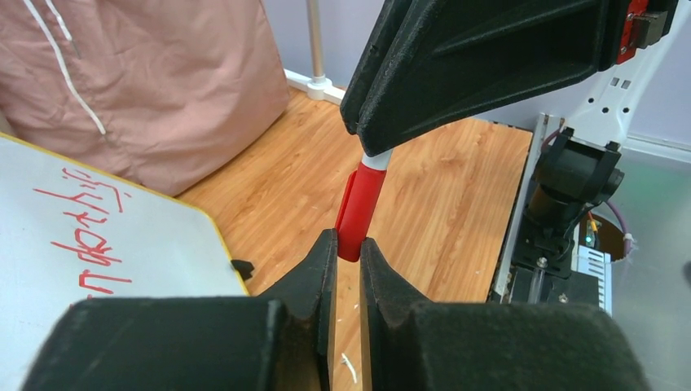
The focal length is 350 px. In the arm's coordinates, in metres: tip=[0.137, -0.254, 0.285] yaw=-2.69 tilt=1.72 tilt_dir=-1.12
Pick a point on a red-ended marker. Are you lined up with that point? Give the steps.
Red-ended marker: at (366, 179)
Going straight down, the gripper lands at: (350, 242)
Error right in the picture ≈ 0.007 m
Error up in the picture ≈ 0.003 m
Picture right, in the arm's axes = (cos(yaw), sin(yaw)) = (cos(-2.69), sin(-2.69)) = (-0.900, -0.436)
Picture up, in the arm's axes = (-sin(yaw), cos(yaw)) = (0.436, -0.900)
Move = error right × picture right + error up × picture up = 0.007 × (-0.900, -0.436) + 0.003 × (0.436, -0.900) = (-0.005, -0.006) m
New position = tip + move = (0.137, -0.254) + (-0.005, -0.006) = (0.132, -0.260) m
Distance to move = √((-0.005)² + (-0.006)²) = 0.008 m
Lined up (within 0.02 m)? 0.008 < 0.02, so yes
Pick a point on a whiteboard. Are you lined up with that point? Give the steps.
Whiteboard: at (102, 239)
Going straight down, the gripper lands at: (350, 242)
Error right in the picture ≈ -0.224 m
Error up in the picture ≈ 0.101 m
Picture right, in the arm's axes = (cos(yaw), sin(yaw)) = (cos(-2.69), sin(-2.69)) = (-0.900, -0.436)
Picture up, in the arm's axes = (-sin(yaw), cos(yaw)) = (0.436, -0.900)
Move = error right × picture right + error up × picture up = -0.224 × (-0.900, -0.436) + 0.101 × (0.436, -0.900) = (0.246, 0.007) m
New position = tip + move = (0.137, -0.254) + (0.246, 0.007) = (0.383, -0.247) m
Distance to move = √(0.246² + 0.007²) = 0.246 m
Lined up (within 0.02 m)? 0.246 ≥ 0.02, so no
